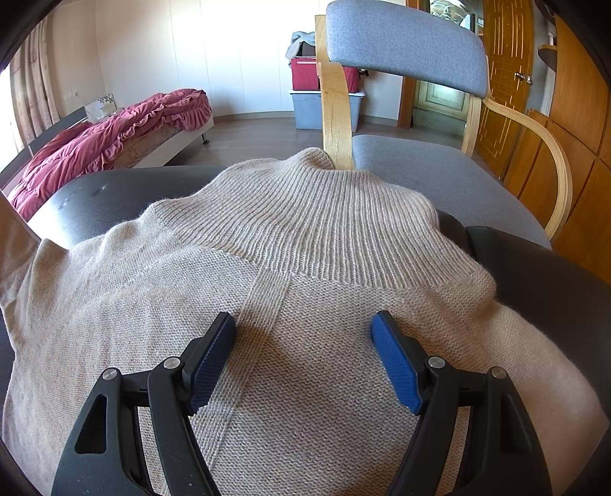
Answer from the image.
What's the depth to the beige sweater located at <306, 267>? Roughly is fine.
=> 14 centimetres
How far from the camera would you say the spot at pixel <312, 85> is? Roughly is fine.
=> 143 centimetres
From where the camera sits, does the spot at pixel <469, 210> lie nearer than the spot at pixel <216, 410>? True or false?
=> false
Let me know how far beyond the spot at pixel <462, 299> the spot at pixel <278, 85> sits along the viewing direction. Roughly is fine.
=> 166 centimetres
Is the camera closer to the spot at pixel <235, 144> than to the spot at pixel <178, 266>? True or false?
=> false
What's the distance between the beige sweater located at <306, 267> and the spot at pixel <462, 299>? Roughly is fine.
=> 10 centimetres
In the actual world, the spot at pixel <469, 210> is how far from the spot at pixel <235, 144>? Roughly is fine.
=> 171 centimetres
